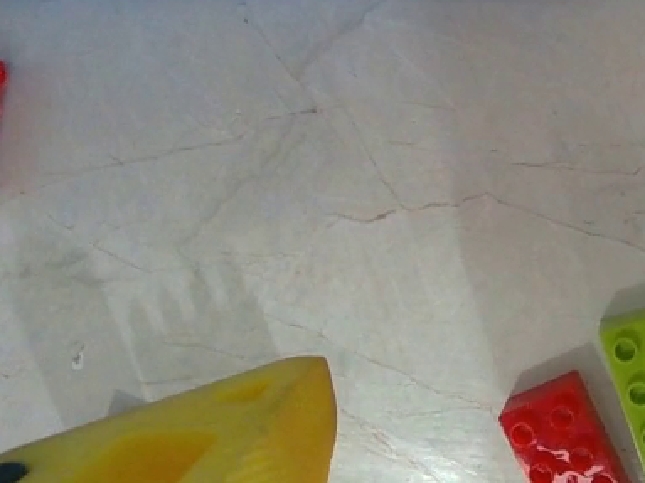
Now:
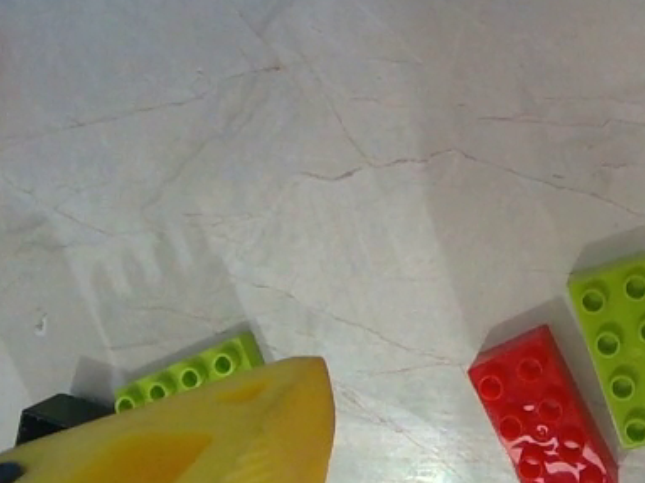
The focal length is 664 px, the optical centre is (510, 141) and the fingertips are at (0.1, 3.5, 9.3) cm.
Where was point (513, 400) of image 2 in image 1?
[544, 448]
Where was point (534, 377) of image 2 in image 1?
[566, 425]
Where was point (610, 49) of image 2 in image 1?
[643, 98]
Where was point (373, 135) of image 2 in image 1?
[406, 178]
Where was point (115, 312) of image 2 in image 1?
[150, 347]
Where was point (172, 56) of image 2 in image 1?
[211, 97]
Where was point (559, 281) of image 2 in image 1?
[590, 328]
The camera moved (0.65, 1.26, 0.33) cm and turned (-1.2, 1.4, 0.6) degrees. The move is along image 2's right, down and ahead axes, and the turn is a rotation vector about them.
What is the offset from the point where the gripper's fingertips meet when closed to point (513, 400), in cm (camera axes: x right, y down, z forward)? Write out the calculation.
Match in image 1: (544, 448)
Lens distortion: small
Corrected for the turn = (544, 448) rotated by (1.2, -1.4, -0.6) degrees = (531, 431)
Parallax in y = 431 - 400 = 31 px
Pixels from centre = 431 - 141 = 290 px
Depth = (focal length × move down - pixels from centre × move ahead) / parallax = (664 × 1.26 - 290 × 0.33) / 31 = (836.64 - 95.7) / 31 = 740.94 / 31 = 23.9 cm
Right of the camera = (x - centre x) × depth / focal length = (513 - 510) × 23.9 / 664 = 0.1 cm
Down from the camera = (y - centre y) × depth / focal length = (400 - 141) × 23.9 / 664 = 9.3 cm
From the fingertips = (right, down, depth) - fingertips = (0.1, 9.3, 23.9) - (0.1, 3.5, 9.3) = (0.0, 5.8, 14.6) cm
Would closing now pinch that exact spot? no
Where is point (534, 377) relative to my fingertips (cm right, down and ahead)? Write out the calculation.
Match in image 1: (566, 425)
Lens distortion: small
Corrected for the turn = (566, 425) rotated by (1.2, -1.4, -0.6) degrees = (552, 408)
Parallax in y = 408 - 377 = 31 px
Pixels from centre = 408 - 141 = 267 px
Depth = (focal length × move down - pixels from centre × move ahead) / parallax = (664 × 1.26 - 267 × 0.33) / 31 = (836.64 - 88.11) / 31 = 748.53 / 31 = 24.1 cm
Right of the camera = (x - centre x) × depth / focal length = (534 - 510) × 24.1 / 664 = 0.9 cm
Down from the camera = (y - centre y) × depth / focal length = (377 - 141) × 24.1 / 664 = 8.6 cm
From the fingertips = (right, down, depth) - fingertips = (0.9, 8.6, 24.1) - (0.1, 3.5, 9.3) = (0.8, 5.1, 14.8) cm
Would closing now pinch that exact spot? no
